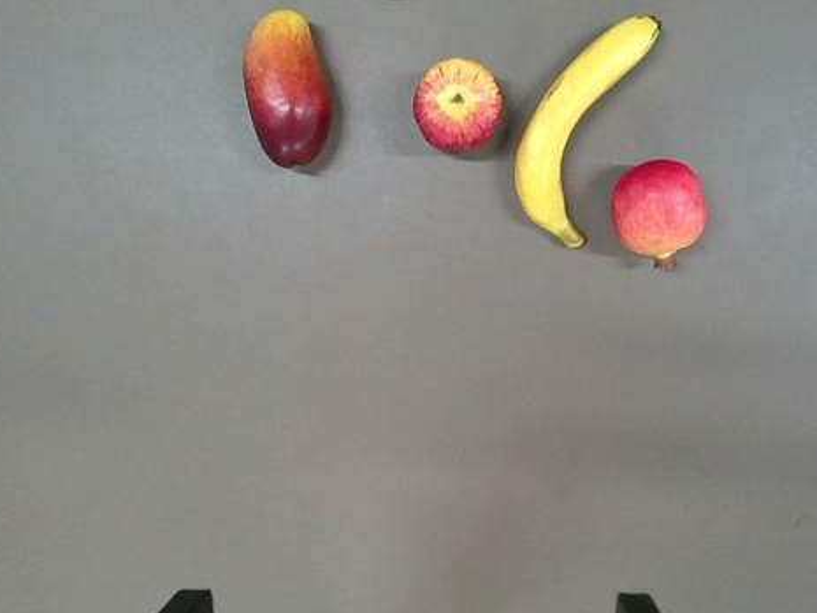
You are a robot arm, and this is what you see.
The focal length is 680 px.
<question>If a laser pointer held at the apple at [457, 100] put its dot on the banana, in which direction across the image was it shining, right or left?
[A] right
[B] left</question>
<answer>[A]</answer>
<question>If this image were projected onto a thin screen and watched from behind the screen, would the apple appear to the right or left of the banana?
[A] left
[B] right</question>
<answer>[B]</answer>
